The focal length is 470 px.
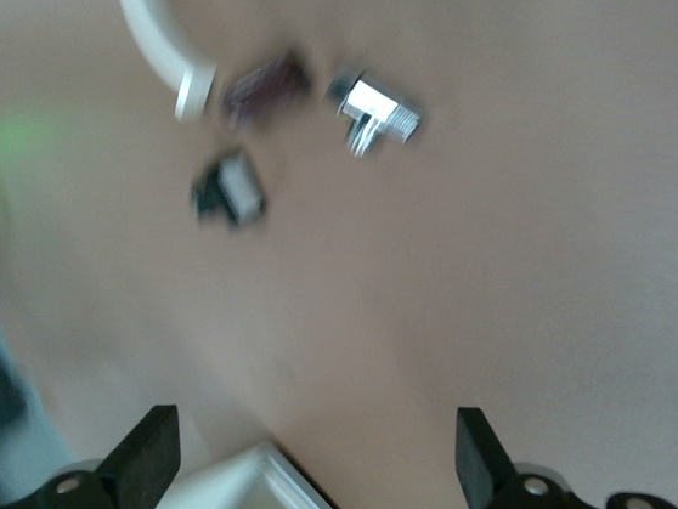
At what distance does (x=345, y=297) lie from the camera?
37.6 centimetres

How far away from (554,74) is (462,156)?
67 mm

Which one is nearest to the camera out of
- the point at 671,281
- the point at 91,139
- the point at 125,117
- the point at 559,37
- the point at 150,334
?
the point at 559,37

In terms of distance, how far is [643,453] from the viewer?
1.042 feet

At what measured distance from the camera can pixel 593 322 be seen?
11.64 inches

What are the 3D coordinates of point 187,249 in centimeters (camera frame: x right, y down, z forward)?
(-13.8, -0.4, 43.2)

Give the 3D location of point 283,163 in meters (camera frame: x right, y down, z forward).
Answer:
(-0.041, -0.067, 0.348)

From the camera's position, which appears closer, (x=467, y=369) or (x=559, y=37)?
(x=559, y=37)

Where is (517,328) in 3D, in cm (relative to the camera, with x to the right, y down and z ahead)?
(12.3, 5.1, 32.1)

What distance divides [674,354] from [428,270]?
159 millimetres

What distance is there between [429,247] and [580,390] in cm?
14.4

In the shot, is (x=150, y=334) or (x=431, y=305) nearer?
(x=431, y=305)

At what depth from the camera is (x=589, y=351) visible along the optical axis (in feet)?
1.00

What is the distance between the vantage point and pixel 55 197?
0.49 m

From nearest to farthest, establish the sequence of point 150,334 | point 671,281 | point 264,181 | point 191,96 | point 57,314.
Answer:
1. point 671,281
2. point 191,96
3. point 264,181
4. point 150,334
5. point 57,314

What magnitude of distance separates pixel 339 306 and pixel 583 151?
20.9 centimetres

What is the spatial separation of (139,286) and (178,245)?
0.286 feet

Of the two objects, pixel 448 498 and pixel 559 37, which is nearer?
pixel 559 37

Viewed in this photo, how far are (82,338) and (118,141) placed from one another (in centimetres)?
29.3

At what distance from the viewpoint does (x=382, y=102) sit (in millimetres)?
281

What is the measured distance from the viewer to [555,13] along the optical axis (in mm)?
238

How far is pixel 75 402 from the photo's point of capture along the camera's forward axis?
0.67 meters

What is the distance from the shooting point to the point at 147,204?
430 millimetres
